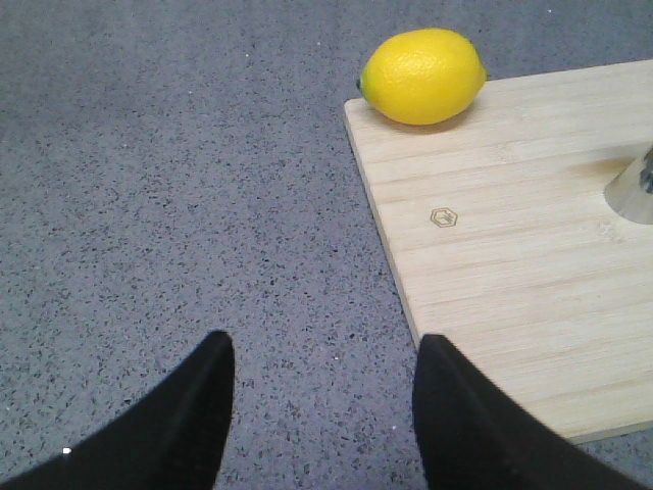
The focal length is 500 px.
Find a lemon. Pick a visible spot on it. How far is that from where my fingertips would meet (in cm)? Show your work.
Where the fingertips would meet: pixel (325, 367), depth ≈ 11.6 cm
Lemon: pixel (424, 76), depth ≈ 33.8 cm
Ahead = object depth − fingertip depth = 33.8 − 11.6 = 22.2 cm
Right of the fingertips ≈ 6.6 cm
Down from the fingertips ≈ -13.2 cm
Distance = √(ahead² + right² + down²) = √(22.2² + 6.6² + (-13.2)²) = 26.7 cm
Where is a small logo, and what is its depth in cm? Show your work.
Pixel: (443, 216)
Edge pixels: (431, 217), (457, 217)
Apparent span = 457 − 431 = 26 px
Real span ≈ 1.7 cm
Depth = focal length × real span / apparent span = 500 × 1.7 / 26 = 32.7 cm
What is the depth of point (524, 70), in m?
0.461
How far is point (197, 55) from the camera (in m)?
0.494
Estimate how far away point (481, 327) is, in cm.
27.0
